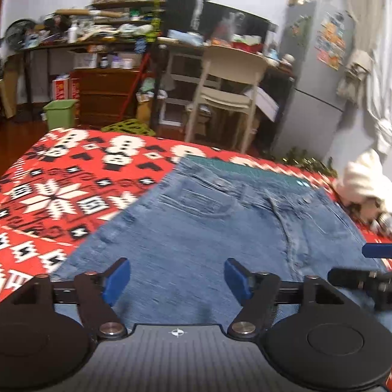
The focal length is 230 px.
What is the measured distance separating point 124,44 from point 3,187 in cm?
157.0

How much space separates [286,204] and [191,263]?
0.207 metres

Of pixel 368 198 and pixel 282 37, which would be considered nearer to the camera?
pixel 368 198

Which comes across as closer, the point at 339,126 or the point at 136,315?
the point at 136,315

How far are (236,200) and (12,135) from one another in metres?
1.959

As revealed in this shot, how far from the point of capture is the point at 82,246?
0.226 metres

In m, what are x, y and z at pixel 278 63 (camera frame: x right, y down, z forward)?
(0.631, -0.989, 1.378)

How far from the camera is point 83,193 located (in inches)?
11.83

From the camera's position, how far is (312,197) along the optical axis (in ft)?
1.348

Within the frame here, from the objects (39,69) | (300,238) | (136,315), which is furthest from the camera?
(39,69)

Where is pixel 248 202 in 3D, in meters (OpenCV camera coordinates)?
(0.082, 0.009, 0.342)

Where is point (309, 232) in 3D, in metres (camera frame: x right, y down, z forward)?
(0.182, 0.056, 0.323)

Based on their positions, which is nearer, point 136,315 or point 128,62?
point 136,315

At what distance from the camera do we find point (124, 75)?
142.7 centimetres

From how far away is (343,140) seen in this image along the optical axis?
1558 mm

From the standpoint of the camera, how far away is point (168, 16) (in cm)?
117.7

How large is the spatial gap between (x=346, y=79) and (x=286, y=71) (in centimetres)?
48.2

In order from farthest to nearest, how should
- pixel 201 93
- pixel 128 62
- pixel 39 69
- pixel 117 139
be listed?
pixel 39 69 > pixel 128 62 > pixel 201 93 > pixel 117 139

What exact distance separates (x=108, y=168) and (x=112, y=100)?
144.6 centimetres

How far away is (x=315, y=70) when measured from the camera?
1273 millimetres

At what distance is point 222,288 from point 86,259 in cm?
14.9

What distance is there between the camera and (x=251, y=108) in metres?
1.182

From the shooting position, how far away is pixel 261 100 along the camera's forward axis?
4.927 ft
